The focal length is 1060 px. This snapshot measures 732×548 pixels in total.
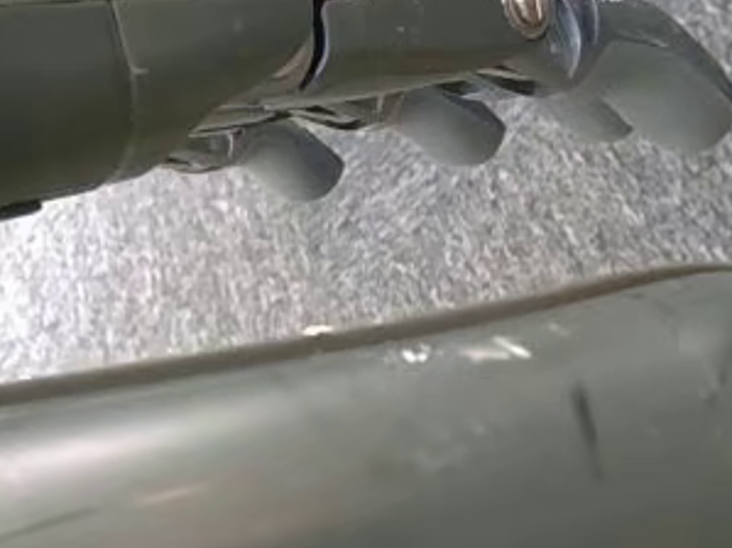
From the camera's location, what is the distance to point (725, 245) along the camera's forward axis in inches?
25.70

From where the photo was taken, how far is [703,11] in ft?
2.33

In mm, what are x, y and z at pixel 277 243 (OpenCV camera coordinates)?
(-76, -26, 952)

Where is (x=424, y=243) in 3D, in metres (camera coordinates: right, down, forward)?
(0.047, -0.023, 0.831)

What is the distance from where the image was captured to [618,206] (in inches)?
28.24

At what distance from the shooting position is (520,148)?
79.2 centimetres

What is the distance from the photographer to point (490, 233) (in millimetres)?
788

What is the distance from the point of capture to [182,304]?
1.02m

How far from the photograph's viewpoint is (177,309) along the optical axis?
3.372ft

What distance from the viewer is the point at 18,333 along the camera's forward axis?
4.003 ft

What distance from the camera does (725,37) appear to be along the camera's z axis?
0.69 metres
